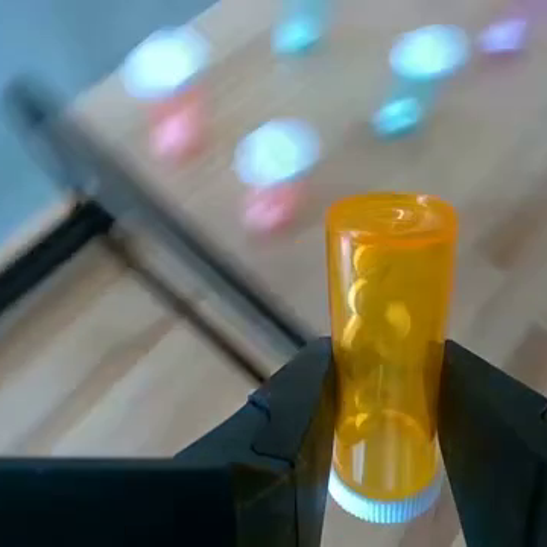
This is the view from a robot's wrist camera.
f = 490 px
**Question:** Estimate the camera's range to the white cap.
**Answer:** About 9.7 cm.

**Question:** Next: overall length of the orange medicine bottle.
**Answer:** 6.0 cm or so.

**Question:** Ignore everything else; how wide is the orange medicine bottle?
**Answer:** About 2.1 cm, judging by the image.

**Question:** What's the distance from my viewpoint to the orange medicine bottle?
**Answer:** It's about 8.6 cm away.

